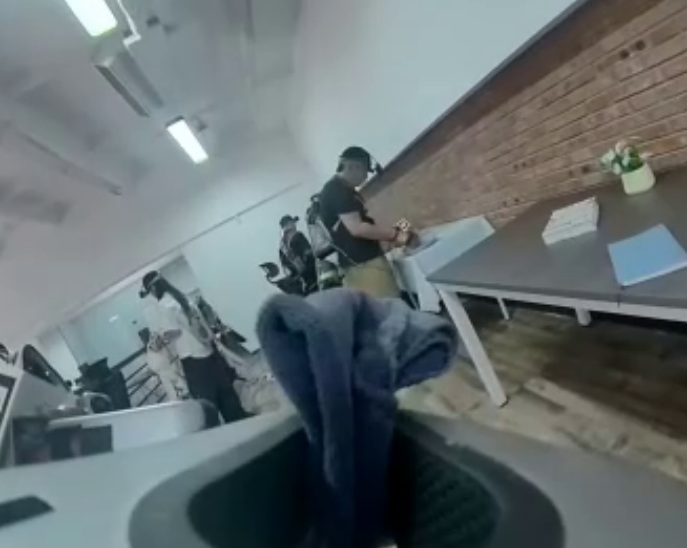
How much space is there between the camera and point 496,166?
5.471 ft

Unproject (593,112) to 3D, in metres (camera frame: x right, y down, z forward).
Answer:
(1.011, -0.641, 0.984)

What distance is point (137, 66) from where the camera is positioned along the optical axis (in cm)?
171.3

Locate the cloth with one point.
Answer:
[345, 355]

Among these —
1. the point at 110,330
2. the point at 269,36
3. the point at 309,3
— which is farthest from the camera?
the point at 110,330

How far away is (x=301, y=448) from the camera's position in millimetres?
88

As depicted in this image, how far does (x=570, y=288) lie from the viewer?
2.078ft

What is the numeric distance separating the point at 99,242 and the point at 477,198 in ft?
16.208

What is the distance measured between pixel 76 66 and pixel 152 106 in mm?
748

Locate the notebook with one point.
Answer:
(650, 253)

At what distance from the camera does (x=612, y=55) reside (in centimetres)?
77.9

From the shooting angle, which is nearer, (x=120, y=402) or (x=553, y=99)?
(x=553, y=99)

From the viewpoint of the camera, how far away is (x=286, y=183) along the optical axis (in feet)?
14.834

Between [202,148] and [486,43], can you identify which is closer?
[486,43]

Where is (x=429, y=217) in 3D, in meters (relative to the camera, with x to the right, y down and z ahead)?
(0.758, -0.496, 2.697)

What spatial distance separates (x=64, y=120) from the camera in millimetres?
2304

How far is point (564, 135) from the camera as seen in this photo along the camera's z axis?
3.832 feet

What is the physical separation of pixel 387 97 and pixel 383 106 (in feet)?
0.387

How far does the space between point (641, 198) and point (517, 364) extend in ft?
3.677
